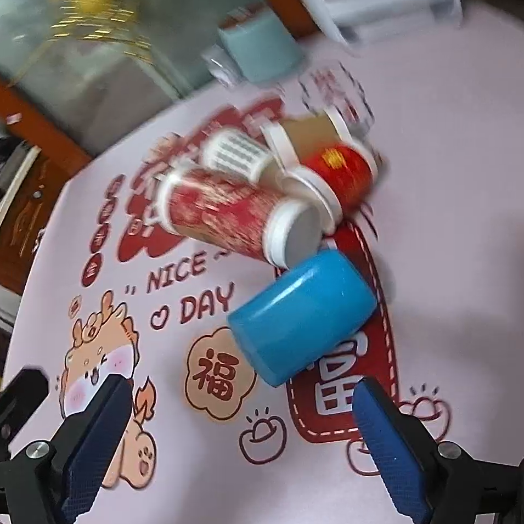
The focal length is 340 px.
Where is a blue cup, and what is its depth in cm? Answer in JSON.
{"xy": [303, 317], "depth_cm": 23.9}
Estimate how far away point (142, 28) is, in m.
0.54
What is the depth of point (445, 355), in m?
0.22
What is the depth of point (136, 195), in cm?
56.8
